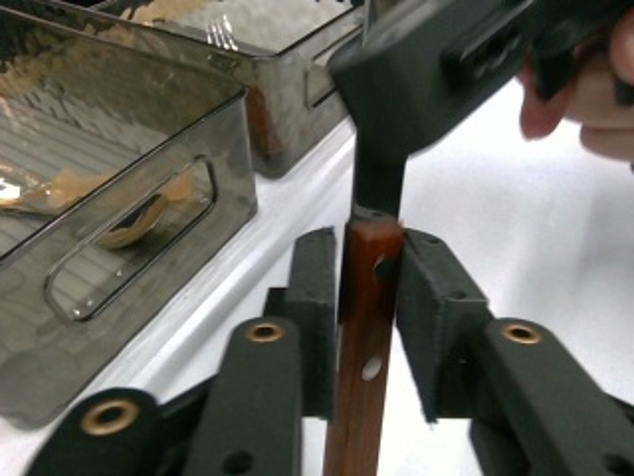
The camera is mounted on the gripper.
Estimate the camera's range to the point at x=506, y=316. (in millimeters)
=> It's about 205 millimeters away.
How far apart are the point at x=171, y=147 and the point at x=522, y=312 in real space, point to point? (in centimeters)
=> Close to 17.6 centimeters.
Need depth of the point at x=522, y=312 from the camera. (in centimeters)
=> Looks like 20.6 centimeters.
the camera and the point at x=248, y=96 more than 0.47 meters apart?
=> No
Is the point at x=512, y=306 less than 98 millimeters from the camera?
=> No
